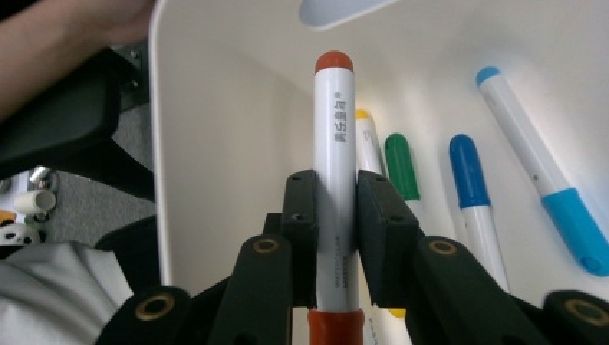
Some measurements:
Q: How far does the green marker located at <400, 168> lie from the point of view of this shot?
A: approx. 203 mm
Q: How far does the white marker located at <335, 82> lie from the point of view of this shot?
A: approx. 108 mm
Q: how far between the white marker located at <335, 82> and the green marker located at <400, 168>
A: approx. 112 mm
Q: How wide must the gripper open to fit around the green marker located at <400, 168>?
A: approx. 16 mm
